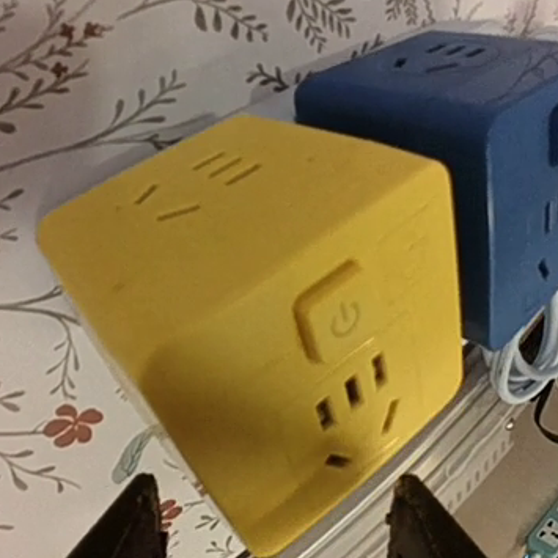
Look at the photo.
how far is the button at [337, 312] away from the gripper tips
The gap is 1.8 inches.
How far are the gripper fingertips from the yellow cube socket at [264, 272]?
About 2.0 inches.
